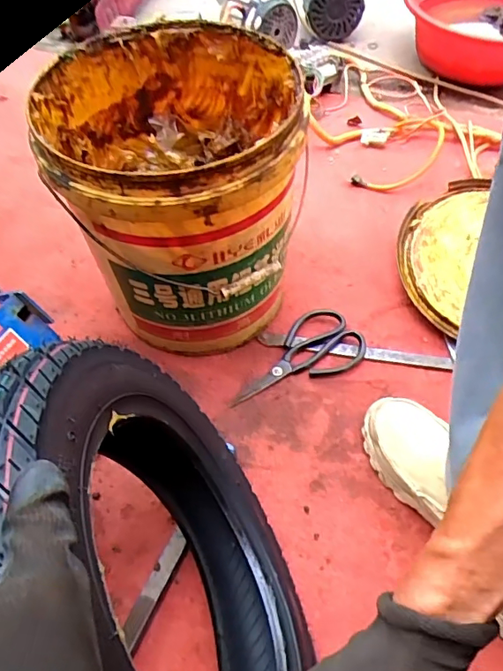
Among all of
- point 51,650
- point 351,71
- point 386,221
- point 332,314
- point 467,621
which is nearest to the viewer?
point 51,650

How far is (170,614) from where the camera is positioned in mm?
569

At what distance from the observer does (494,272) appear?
17.01 inches

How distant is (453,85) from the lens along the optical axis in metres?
1.20

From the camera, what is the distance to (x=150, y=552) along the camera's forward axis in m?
0.61

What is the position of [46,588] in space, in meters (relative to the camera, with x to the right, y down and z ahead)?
(-0.074, 0.091, 0.192)

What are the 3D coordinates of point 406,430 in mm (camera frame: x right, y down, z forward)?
(178, 109, 612)

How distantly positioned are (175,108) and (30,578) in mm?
682

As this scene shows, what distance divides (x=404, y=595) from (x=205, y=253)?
1.262ft

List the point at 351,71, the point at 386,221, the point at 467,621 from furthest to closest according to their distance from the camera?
the point at 351,71, the point at 386,221, the point at 467,621

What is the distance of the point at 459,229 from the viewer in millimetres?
800

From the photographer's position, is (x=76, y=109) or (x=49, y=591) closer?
(x=49, y=591)

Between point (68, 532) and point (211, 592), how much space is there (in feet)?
1.11

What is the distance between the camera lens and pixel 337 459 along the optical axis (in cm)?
65.0

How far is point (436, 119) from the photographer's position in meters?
1.00

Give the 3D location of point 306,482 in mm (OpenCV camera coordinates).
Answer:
(66, 176, 639)

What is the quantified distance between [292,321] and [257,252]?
0.601ft

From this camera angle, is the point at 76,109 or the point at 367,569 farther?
the point at 76,109

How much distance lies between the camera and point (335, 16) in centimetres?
134.1

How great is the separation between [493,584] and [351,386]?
434mm

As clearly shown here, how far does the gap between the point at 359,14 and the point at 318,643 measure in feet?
4.44

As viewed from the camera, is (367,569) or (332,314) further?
(332,314)

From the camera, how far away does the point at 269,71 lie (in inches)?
25.23
